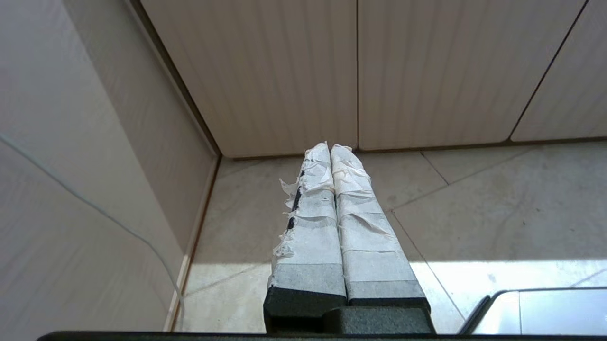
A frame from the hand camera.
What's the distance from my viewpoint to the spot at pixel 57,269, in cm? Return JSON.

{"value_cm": 44.5}

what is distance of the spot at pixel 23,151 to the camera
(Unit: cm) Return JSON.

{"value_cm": 38.3}

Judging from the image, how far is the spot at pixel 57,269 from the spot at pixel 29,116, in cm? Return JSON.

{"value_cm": 22.1}

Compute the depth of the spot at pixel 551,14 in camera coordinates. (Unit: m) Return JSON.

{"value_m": 0.581}

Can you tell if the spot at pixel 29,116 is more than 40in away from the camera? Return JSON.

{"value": false}

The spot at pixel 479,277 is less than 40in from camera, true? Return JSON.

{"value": true}

